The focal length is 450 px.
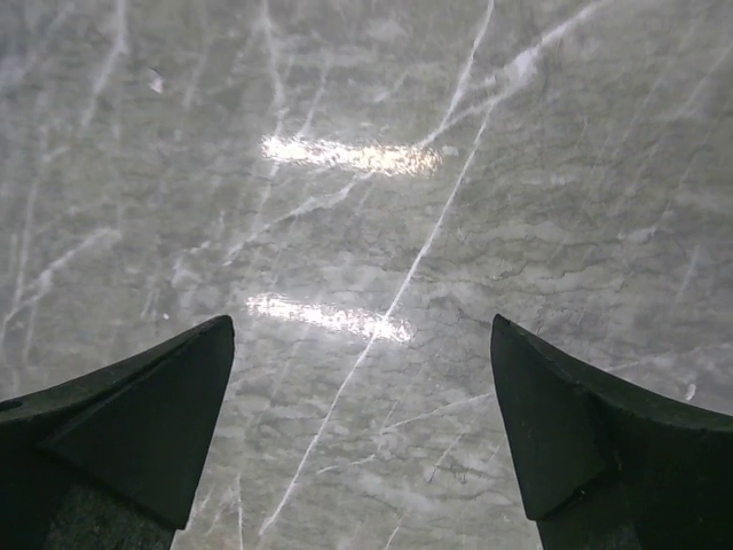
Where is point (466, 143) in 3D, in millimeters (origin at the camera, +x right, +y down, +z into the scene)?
(49, -70, 243)

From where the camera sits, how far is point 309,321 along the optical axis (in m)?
0.289

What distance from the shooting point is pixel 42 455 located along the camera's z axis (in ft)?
0.216

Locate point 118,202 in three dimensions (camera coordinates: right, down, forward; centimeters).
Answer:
(-18.6, -5.1, 32.4)

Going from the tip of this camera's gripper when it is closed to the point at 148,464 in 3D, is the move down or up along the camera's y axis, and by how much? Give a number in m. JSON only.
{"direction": "down", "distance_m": 0.022}

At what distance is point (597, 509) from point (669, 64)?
21.6 cm

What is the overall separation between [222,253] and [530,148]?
7.97 inches

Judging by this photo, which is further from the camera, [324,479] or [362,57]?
[324,479]

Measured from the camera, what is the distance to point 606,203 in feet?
0.742

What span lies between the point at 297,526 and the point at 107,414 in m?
0.283

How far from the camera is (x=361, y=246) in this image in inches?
10.66

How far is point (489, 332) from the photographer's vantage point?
25.5 cm

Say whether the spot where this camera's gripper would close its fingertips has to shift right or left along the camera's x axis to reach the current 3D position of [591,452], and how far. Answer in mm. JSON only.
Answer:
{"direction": "right", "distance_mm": 43}

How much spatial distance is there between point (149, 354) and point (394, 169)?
7.14 inches

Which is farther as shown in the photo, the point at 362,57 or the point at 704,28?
the point at 362,57

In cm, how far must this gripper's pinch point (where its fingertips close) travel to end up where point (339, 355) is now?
14.2

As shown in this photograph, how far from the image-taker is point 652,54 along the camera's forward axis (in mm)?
210

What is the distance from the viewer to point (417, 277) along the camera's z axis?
263 millimetres

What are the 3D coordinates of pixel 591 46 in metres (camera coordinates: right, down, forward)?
(0.105, -0.110, 0.218)

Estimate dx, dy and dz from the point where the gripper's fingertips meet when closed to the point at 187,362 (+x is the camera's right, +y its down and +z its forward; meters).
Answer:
(-0.043, 0.004, -0.035)

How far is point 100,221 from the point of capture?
1.090ft

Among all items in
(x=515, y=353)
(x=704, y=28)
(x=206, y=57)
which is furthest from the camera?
(x=206, y=57)

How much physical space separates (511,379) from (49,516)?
105 millimetres

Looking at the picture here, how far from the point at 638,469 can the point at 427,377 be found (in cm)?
20.8

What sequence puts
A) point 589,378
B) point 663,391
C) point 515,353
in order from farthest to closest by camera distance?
point 663,391, point 515,353, point 589,378

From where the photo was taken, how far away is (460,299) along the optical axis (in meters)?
0.257
